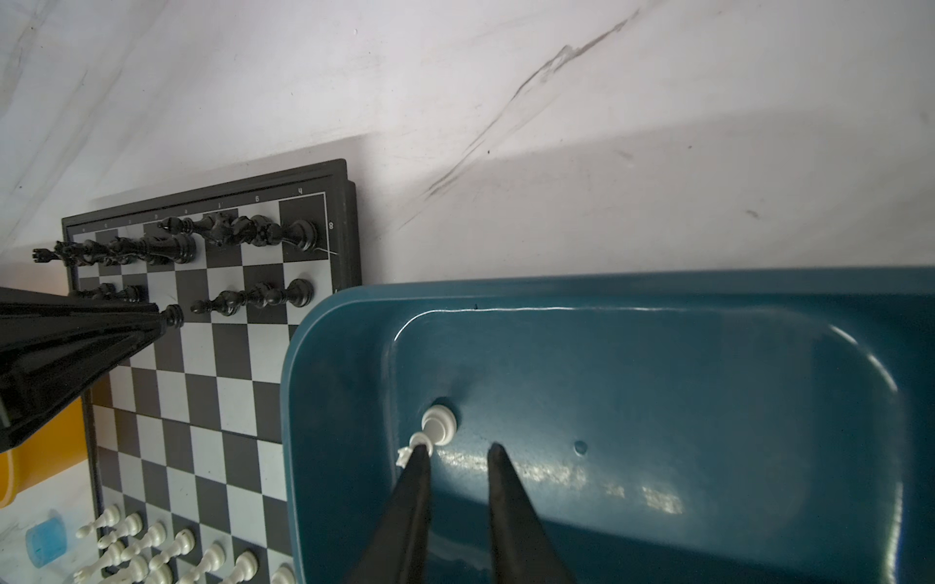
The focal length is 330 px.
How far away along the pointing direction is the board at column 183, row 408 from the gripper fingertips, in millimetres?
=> 118 mm ahead.
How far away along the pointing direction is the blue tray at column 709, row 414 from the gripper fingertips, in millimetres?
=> 36 mm ahead.
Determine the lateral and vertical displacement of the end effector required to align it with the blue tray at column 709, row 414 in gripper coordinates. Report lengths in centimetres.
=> You'd move 10.9 cm to the right and 2.4 cm down.
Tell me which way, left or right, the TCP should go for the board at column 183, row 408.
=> Left, no doubt.
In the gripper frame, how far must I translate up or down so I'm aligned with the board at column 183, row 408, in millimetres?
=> The up/down offset of the board at column 183, row 408 from the tool axis, in the end effector's frame, is 106 mm down.
